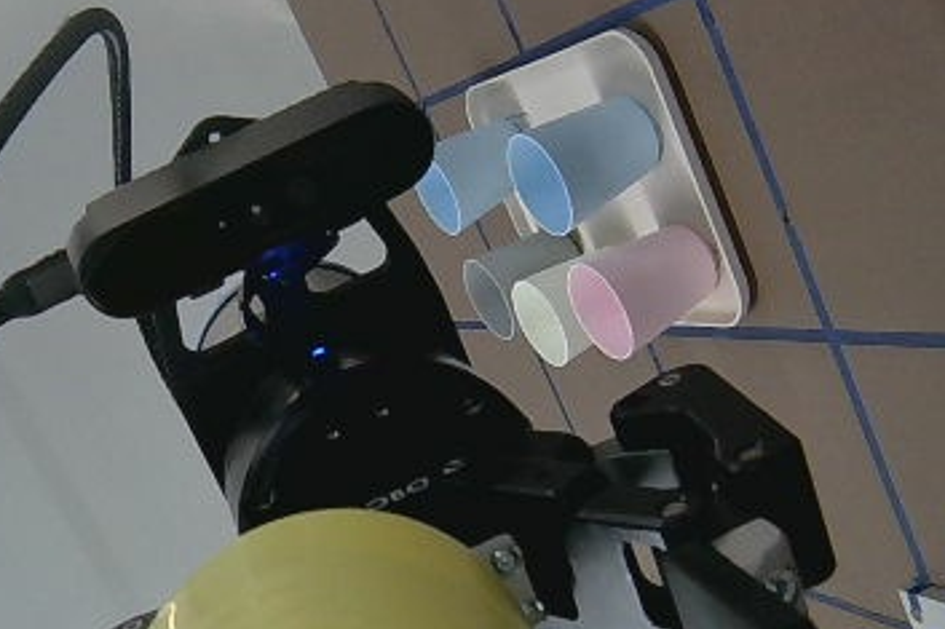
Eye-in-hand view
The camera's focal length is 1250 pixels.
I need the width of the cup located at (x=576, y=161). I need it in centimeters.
~6.3 cm.

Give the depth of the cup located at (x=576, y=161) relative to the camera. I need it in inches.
~32.8 in.

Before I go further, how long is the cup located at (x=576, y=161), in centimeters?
~9.9 cm.

